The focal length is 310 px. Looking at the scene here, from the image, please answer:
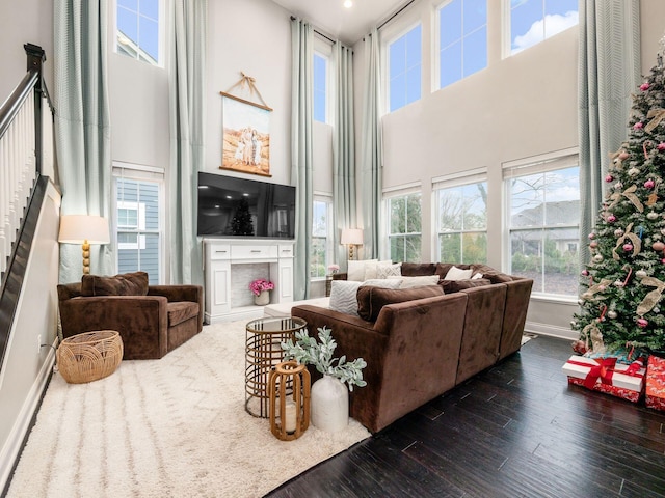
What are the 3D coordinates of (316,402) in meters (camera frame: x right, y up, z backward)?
(-0.09, -0.90, -1.80)

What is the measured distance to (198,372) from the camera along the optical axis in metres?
2.62

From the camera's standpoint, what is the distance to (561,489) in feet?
4.56

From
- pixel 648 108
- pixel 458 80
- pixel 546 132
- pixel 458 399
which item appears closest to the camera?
pixel 458 399

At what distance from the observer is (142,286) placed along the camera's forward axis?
11.1ft

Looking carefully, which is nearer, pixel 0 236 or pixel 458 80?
pixel 0 236

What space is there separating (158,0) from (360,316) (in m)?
5.39

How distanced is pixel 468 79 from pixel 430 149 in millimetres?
1117

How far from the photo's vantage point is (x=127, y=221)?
4.12 metres

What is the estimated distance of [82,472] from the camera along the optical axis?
144cm

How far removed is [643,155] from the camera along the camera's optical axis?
264 cm

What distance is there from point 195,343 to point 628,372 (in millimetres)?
3869

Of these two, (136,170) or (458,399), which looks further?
(136,170)

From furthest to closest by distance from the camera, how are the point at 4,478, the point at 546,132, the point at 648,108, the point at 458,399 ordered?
1. the point at 546,132
2. the point at 648,108
3. the point at 458,399
4. the point at 4,478

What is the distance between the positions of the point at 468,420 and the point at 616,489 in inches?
27.2

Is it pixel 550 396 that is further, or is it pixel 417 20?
pixel 417 20

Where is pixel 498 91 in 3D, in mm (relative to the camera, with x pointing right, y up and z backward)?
(2342, 2225, -4328)

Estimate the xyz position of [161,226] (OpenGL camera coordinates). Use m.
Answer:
(-2.43, 0.32, -4.36)

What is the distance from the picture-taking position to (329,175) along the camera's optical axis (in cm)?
622

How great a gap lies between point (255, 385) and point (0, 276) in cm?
159

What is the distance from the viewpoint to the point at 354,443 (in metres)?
1.68

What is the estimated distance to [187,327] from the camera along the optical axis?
344 cm

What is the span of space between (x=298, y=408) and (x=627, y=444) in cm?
185
